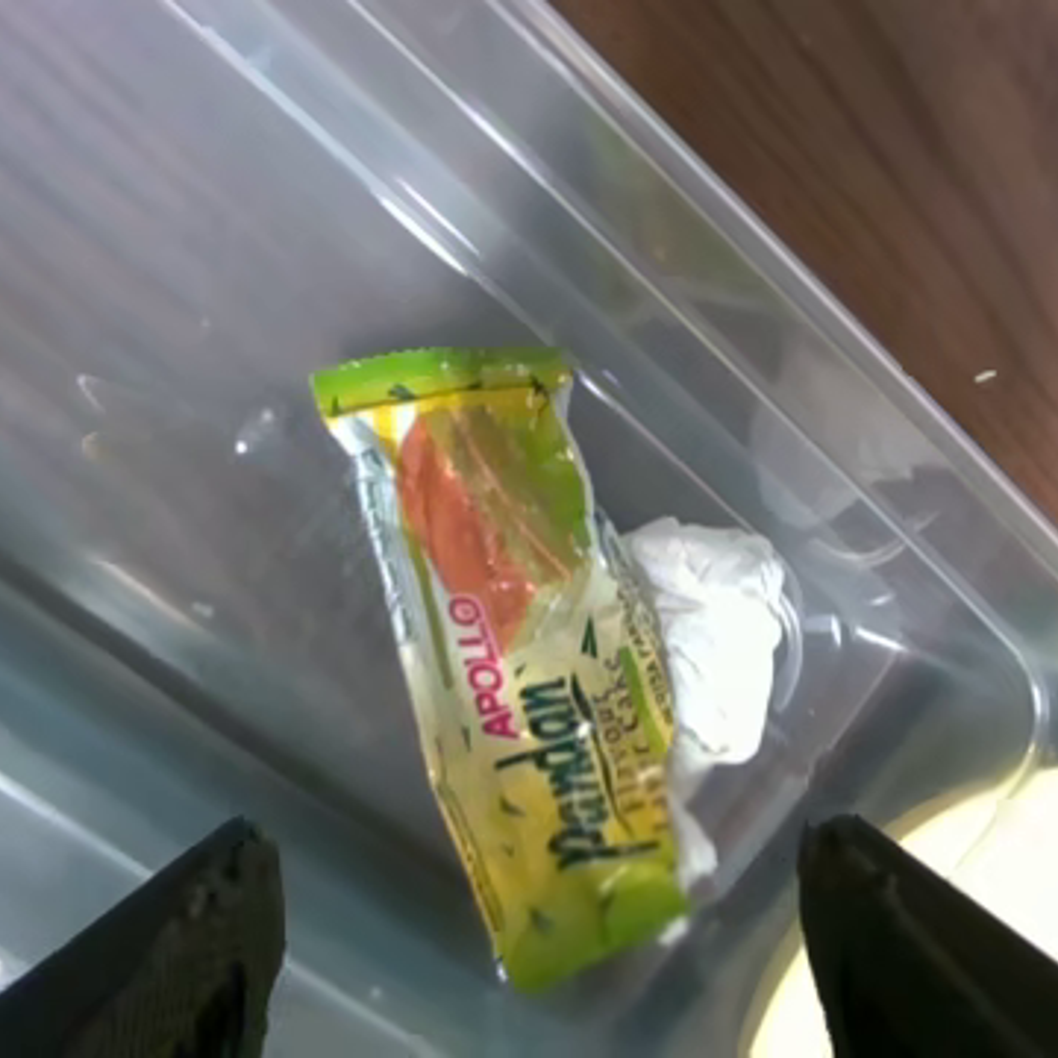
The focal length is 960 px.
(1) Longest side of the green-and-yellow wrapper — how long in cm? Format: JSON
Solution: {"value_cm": 13.5}
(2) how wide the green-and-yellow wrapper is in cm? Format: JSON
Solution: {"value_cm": 5.3}
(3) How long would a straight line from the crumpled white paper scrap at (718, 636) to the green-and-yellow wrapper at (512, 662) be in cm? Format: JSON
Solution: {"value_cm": 4.6}
